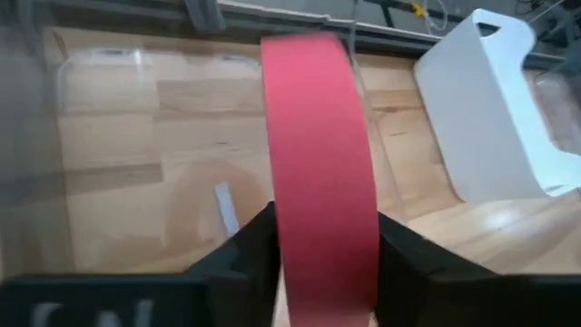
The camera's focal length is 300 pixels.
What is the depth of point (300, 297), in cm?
7.7
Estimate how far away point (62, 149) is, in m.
0.167
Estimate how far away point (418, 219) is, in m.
0.290
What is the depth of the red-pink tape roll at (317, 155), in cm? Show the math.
Real span: about 2.4 cm
Edges: (274, 186), (373, 176)
Apparent span = sqrt((373 - 274)^2 + (186 - 176)^2) = 100 px
Depth = focal length * real span / apparent span = 300 * 2.4 / 100 = 7.2 cm
